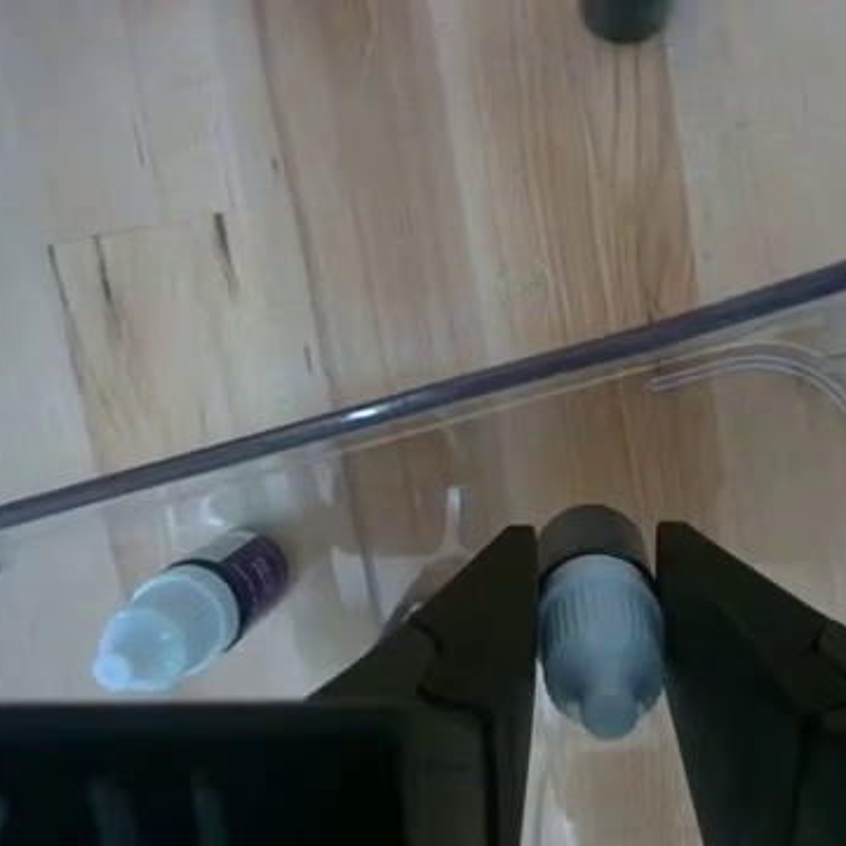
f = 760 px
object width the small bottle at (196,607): 0.017 meters
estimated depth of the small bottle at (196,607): 0.128 meters
